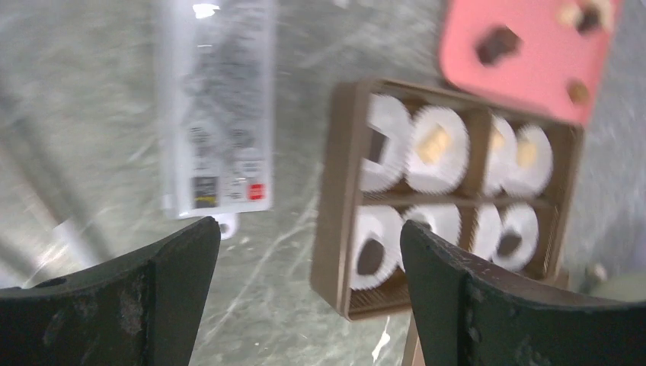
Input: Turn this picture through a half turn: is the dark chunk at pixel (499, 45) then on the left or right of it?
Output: left
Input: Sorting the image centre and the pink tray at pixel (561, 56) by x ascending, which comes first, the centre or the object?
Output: the centre
